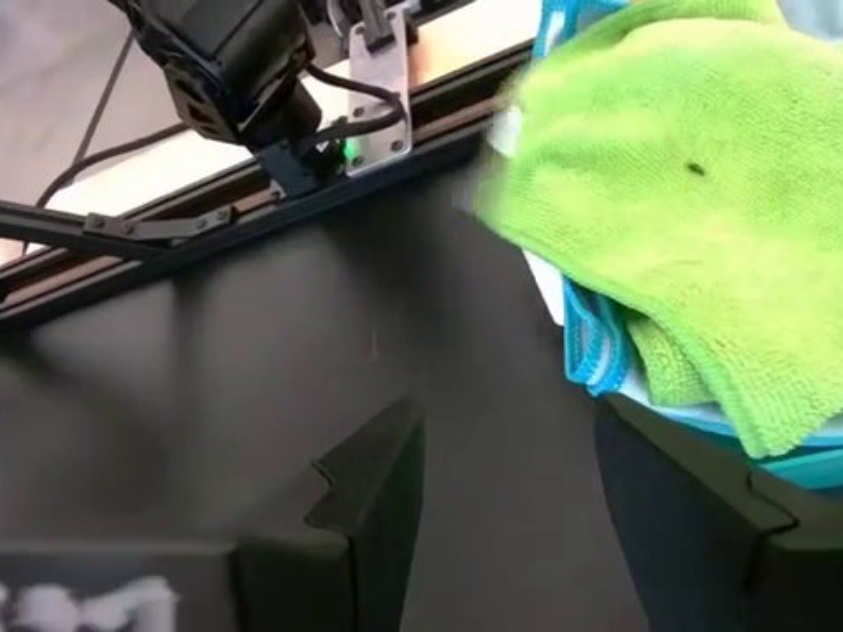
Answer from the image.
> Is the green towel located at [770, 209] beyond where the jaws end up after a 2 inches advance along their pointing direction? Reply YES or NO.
YES.
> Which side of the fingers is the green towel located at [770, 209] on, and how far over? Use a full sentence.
Seen from the wrist camera, the green towel located at [770, 209] is offset from the fingertips by 4.1 inches right.
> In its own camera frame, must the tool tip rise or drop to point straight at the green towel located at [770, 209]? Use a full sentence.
The gripper, to aim squarely at the green towel located at [770, 209], must move in the image up.
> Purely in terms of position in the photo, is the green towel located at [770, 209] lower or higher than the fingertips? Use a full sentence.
In the photo, the green towel located at [770, 209] appears higher than the fingertips.
